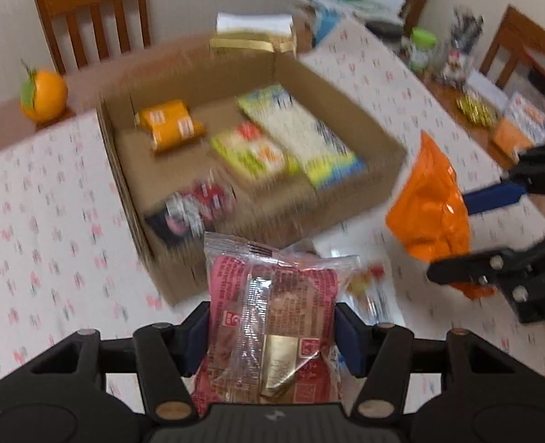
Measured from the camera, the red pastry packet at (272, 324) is 12.6 cm away.
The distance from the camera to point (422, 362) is 8.7 cm.
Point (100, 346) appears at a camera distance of 8.3 cm.
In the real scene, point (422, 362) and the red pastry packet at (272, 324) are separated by 5.9 cm, point to point.
